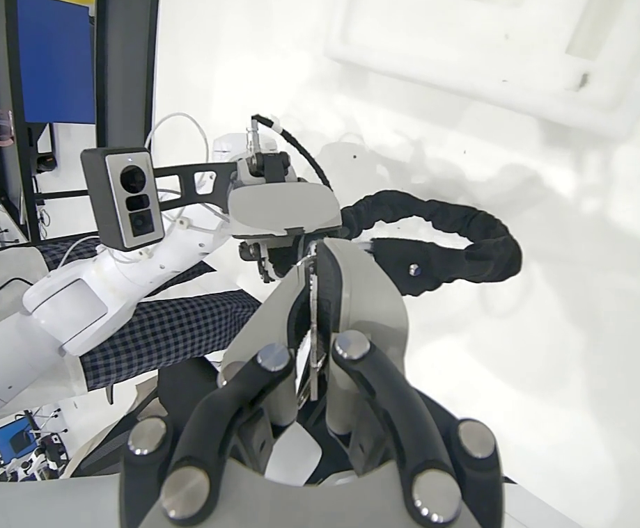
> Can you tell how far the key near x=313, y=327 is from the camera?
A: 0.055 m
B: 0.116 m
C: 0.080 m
B: 0.116 m
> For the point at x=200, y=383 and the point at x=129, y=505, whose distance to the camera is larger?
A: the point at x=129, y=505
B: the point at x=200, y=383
B: the point at x=200, y=383
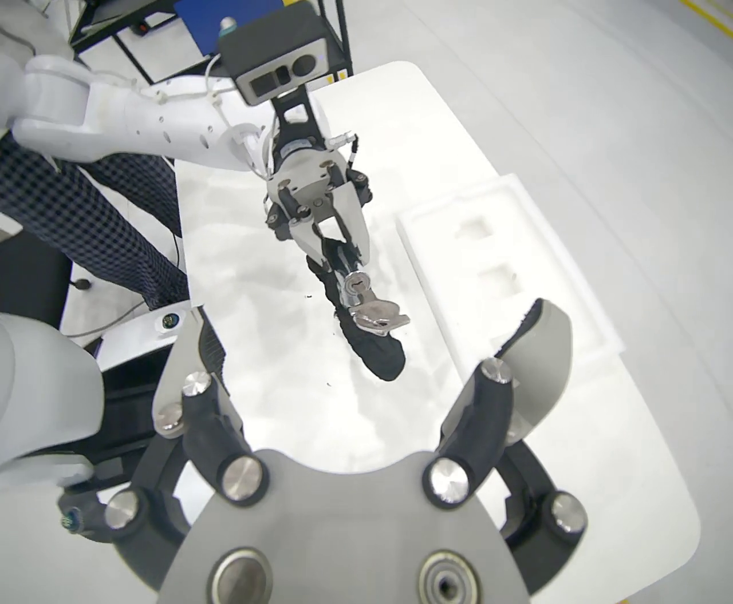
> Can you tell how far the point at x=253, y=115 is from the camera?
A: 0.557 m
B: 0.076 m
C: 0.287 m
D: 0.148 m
C: 0.287 m
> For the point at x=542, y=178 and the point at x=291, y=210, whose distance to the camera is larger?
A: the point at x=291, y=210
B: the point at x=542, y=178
B: the point at x=542, y=178
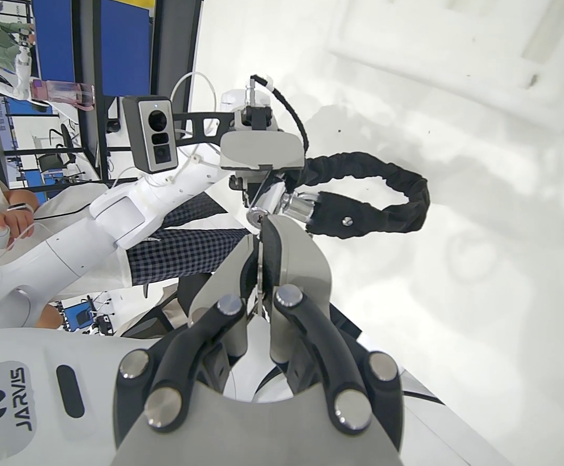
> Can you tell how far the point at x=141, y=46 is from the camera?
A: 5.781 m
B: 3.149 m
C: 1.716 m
C: 1.716 m
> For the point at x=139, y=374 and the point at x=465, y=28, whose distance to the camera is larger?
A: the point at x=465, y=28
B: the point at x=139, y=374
A: the point at x=465, y=28
